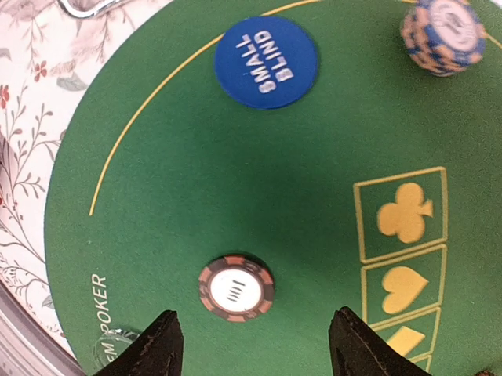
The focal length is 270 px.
lateral correction for the blue small-blind disc: right: 5 mm
approach-axis distance from the gripper tips to the blue small-blind disc: 67 mm
required vertical TCP shift to the blue small-blind disc, wrist frame: up: 92 mm
